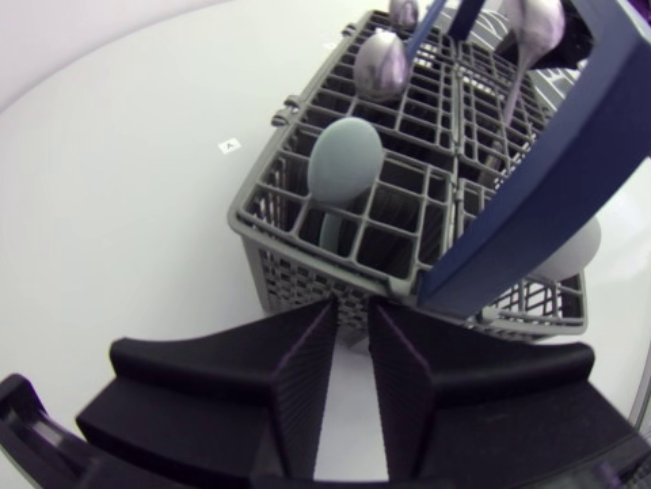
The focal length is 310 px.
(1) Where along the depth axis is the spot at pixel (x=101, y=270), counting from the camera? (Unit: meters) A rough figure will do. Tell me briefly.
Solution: Estimated at 0.19m.
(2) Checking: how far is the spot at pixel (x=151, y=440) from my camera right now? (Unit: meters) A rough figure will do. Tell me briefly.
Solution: The camera is 0.03m from the spot at pixel (x=151, y=440).
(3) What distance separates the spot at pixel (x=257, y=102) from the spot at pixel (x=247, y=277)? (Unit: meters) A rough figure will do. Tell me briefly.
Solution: ~0.19m
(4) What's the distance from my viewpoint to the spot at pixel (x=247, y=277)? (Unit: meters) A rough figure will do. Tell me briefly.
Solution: Around 0.21m.
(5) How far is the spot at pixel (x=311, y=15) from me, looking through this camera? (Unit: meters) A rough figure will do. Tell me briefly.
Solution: Somewhere near 0.42m.
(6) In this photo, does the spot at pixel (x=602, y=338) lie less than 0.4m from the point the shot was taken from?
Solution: Yes
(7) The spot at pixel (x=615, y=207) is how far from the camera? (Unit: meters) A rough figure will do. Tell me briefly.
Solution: I'd estimate 0.31m.
